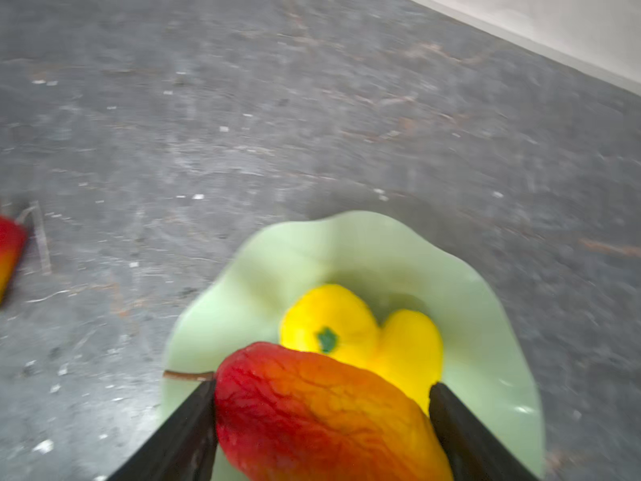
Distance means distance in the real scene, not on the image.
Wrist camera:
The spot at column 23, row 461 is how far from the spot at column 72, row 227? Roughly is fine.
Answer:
approx. 18 centimeters
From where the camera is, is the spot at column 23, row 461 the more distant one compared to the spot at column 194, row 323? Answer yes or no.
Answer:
yes
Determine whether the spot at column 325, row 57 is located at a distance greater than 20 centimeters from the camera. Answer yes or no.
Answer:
yes
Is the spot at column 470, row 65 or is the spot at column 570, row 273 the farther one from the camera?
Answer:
the spot at column 470, row 65
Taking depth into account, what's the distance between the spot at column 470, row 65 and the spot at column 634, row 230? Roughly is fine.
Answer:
approx. 21 centimeters
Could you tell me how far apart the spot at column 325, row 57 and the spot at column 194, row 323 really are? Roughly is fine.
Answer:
approx. 26 centimeters
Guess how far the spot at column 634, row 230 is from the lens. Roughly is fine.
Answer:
approx. 23 centimeters
